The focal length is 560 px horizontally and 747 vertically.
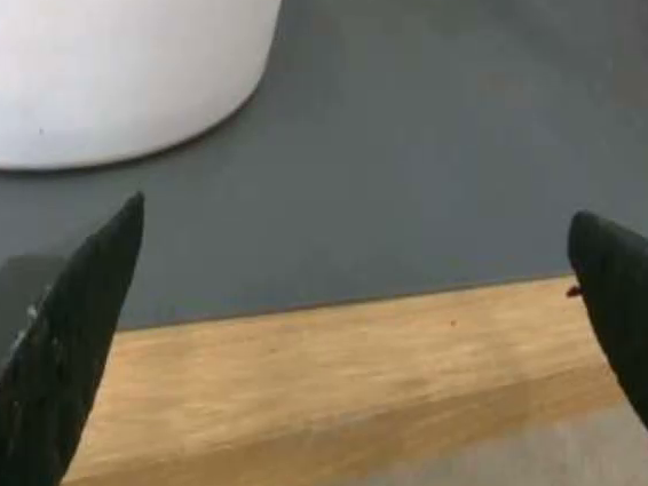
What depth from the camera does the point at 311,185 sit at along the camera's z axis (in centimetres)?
21.2

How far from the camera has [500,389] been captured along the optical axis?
0.17 m

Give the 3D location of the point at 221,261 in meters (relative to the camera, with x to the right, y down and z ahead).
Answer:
(-0.033, 0.004, 0.176)

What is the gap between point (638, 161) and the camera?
276mm

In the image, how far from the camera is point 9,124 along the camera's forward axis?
0.17 m

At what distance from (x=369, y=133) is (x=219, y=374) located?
125 millimetres

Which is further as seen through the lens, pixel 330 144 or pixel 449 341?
pixel 330 144

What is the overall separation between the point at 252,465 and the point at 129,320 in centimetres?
4.7

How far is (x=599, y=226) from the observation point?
11.7cm

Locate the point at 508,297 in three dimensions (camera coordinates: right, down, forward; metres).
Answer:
(0.062, 0.014, 0.190)

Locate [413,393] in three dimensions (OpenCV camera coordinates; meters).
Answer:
(0.025, 0.032, 0.158)

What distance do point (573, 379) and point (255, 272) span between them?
103 millimetres

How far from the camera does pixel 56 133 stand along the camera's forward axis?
18.0cm

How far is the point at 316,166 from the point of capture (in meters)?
0.22

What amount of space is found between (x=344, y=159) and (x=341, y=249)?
0.151 ft

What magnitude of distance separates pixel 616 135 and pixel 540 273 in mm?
127

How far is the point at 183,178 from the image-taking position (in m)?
0.20

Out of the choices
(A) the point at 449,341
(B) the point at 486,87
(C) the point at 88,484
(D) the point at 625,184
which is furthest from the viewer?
(B) the point at 486,87

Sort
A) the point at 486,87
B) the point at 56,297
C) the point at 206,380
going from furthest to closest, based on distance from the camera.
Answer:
the point at 486,87, the point at 206,380, the point at 56,297

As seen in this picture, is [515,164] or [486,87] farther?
[486,87]

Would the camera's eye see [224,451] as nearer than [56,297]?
No

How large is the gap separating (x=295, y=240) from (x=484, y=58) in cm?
19.1

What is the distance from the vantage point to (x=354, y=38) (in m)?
0.31
